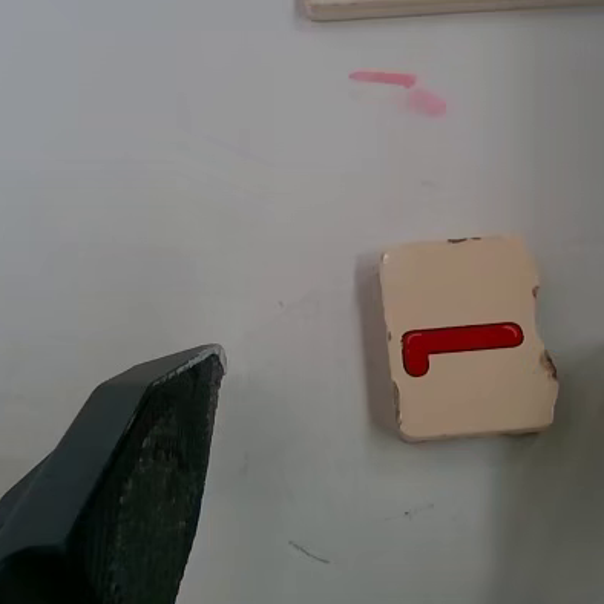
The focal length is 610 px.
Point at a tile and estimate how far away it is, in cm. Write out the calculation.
Pixel: (472, 373)
Opposite edges: (459, 240), (479, 434)
Span in pixels = sqrt((479 - 459)^2 + (434 - 240)^2) = 195 px
Actual span ≈ 3.4 cm
Depth = focal length * actual span / span in pixels = 610 * 3.4 / 195 = 10.6 cm
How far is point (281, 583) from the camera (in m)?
0.092
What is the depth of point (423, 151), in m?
0.122
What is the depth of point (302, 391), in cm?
10.4
